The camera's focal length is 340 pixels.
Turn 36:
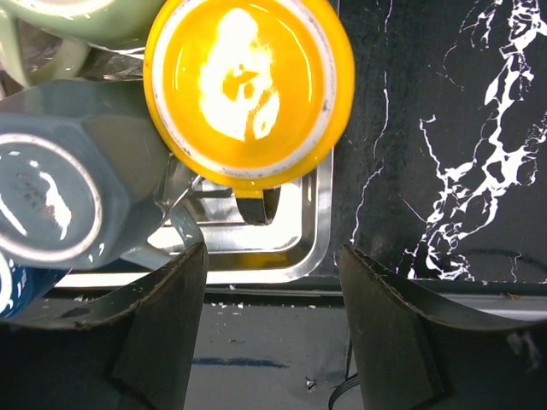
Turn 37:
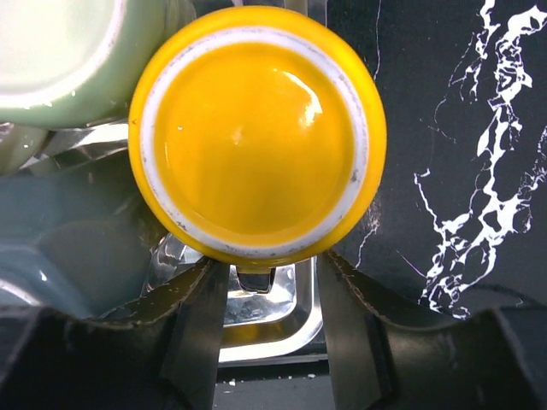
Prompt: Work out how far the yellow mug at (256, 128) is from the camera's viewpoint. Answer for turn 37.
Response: 3.9 in

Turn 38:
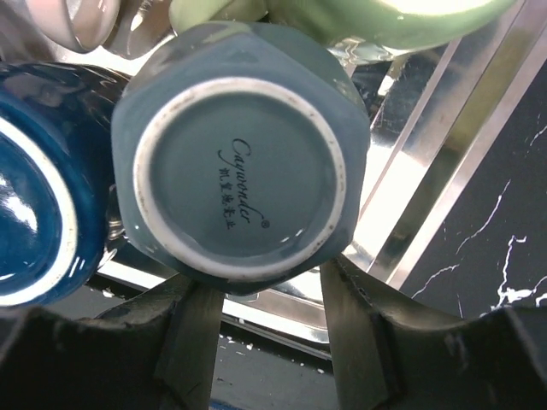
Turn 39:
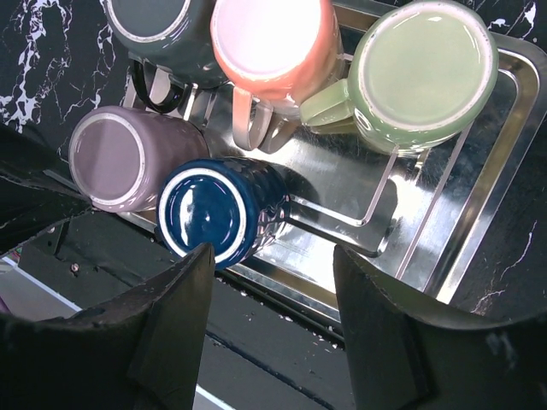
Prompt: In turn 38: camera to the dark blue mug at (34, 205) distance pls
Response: 3.9 in

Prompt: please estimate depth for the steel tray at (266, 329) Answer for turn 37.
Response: 8.7 in

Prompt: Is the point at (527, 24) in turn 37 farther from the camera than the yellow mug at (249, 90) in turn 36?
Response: Yes

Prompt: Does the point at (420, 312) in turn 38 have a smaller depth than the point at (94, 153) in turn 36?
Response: Yes

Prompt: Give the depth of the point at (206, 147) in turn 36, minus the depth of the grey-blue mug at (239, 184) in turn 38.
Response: 2.1 in

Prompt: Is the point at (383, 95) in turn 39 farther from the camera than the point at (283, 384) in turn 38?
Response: No

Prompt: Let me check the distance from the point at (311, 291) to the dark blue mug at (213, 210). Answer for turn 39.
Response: 5.0 in

